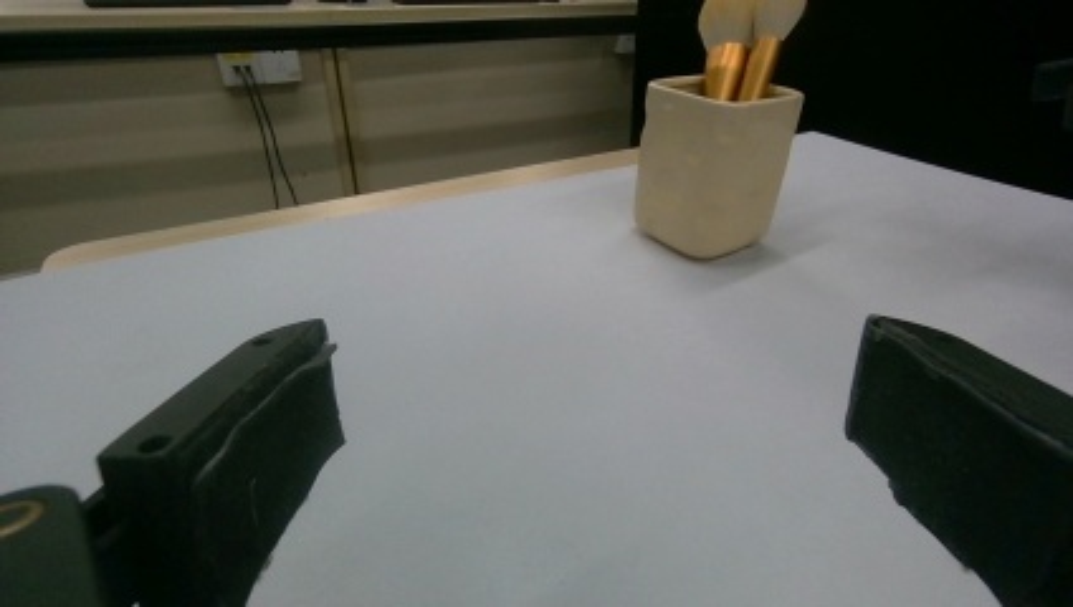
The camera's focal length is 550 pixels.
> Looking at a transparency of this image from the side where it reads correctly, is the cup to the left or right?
right
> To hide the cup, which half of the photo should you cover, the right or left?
right
